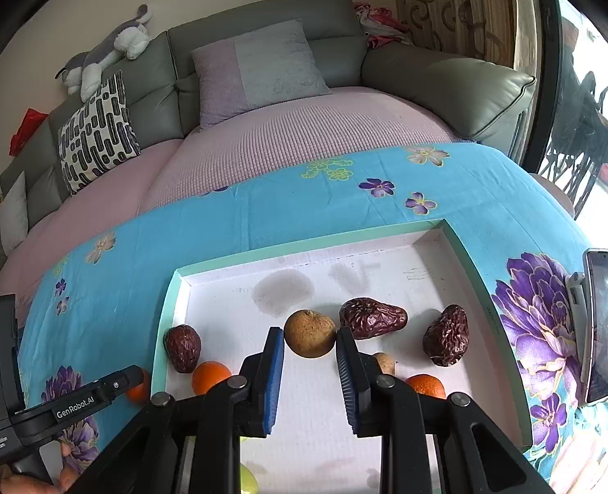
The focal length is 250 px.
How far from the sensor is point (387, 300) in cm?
21.7

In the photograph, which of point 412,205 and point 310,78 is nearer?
point 412,205

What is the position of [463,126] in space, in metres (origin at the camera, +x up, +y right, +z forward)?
(0.282, 0.353, 0.435)

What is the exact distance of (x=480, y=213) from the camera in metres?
0.268

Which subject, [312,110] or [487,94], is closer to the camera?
[487,94]

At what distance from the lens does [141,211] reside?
1.605 ft

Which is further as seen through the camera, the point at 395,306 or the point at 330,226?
the point at 330,226

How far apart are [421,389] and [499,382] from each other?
86 mm

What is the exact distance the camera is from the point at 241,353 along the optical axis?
0.678 feet

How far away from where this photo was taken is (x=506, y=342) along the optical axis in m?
0.141

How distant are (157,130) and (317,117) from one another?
0.687 meters

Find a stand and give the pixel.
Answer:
(578, 316)

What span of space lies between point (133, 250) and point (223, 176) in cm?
22.0

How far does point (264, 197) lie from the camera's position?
0.358 metres

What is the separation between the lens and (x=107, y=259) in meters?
0.345

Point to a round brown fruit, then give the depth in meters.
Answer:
[310, 338], 0.115 meters

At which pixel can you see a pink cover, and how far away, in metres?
[292,131], 0.502 metres

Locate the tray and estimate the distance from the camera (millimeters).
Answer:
(308,244), 246 millimeters

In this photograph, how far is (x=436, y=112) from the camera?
1.635ft

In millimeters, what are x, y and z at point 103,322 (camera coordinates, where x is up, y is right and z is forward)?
(-97, -285, 259)

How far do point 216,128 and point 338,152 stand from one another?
40.2cm
